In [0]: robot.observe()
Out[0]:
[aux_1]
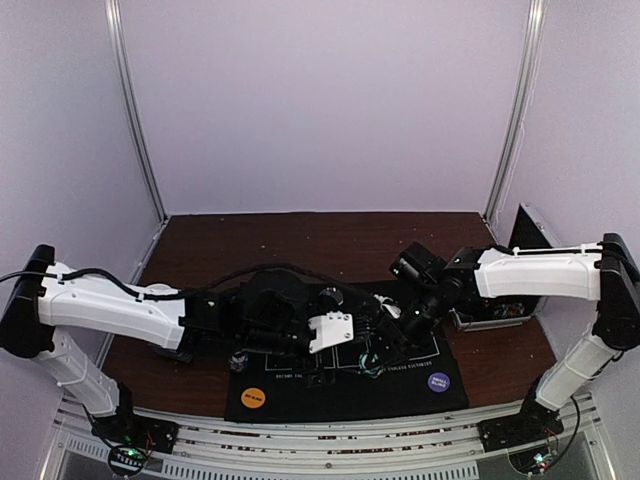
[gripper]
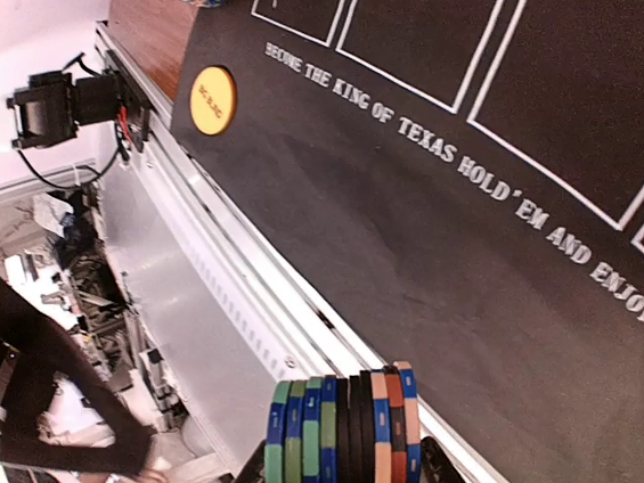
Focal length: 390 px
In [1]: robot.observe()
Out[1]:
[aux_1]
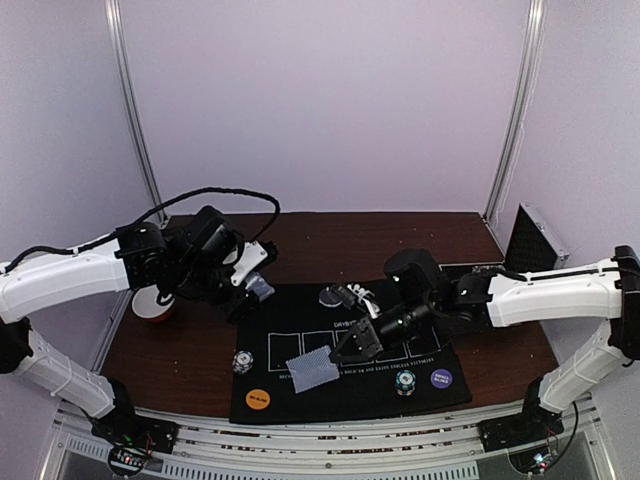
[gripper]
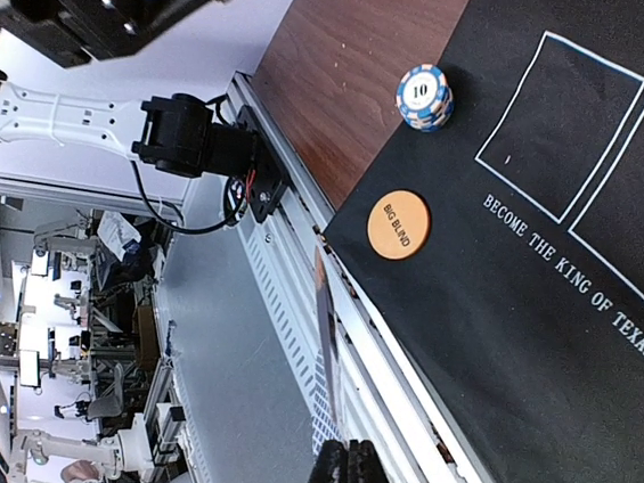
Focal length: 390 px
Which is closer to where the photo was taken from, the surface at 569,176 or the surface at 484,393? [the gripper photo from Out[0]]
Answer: surface at 569,176
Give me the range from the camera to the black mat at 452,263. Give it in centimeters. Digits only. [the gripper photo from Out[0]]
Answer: 16.0
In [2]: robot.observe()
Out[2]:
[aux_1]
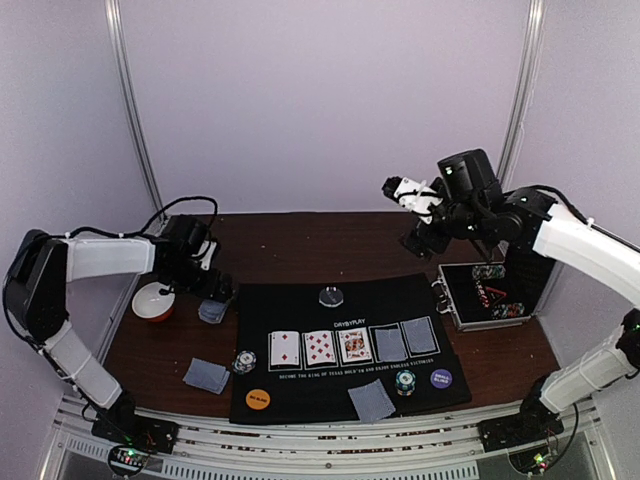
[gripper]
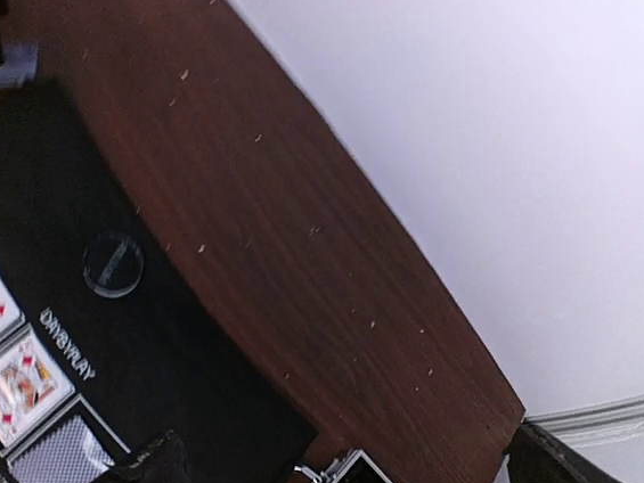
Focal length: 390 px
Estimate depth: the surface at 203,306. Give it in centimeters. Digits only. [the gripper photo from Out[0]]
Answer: 40.2
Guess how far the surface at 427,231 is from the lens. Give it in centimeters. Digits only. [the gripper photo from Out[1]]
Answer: 25.1
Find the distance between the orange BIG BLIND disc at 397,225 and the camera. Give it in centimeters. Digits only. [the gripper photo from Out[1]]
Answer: 26.7
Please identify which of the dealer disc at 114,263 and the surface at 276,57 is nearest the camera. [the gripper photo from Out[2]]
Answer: dealer disc at 114,263
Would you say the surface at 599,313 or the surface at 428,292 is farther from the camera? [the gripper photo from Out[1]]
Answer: surface at 428,292
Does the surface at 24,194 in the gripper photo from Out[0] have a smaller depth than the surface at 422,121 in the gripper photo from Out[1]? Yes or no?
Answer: no
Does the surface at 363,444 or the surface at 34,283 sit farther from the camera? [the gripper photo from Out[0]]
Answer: surface at 34,283
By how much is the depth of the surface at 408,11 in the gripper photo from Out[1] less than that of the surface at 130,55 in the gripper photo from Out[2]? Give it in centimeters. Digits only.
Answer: 14.2
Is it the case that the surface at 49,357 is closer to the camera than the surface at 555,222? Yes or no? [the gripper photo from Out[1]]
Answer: no
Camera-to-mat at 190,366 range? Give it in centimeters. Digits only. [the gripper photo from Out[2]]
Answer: 33.6
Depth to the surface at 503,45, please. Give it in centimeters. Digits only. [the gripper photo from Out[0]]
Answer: 11.6
